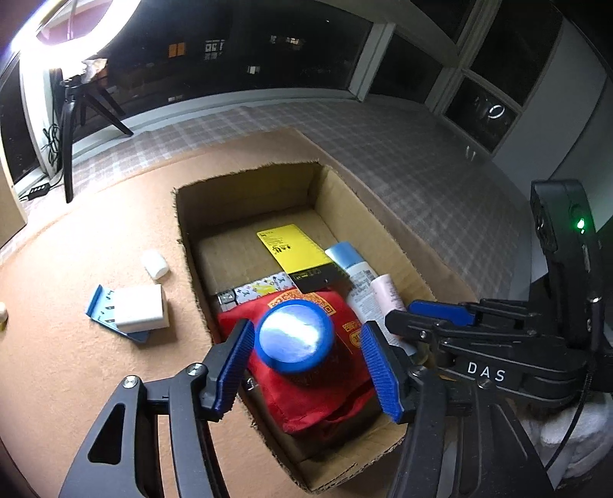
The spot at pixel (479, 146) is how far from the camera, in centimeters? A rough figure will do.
92 cm
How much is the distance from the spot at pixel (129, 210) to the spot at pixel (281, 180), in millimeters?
196 mm
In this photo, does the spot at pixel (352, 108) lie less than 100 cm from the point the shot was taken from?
yes
